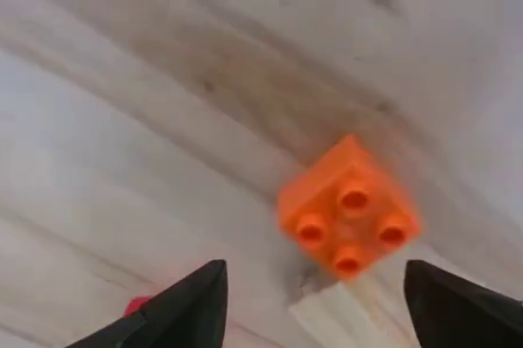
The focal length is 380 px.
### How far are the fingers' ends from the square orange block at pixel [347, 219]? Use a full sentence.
The square orange block at pixel [347, 219] lies roughly 1.7 centimeters from the fingertips.

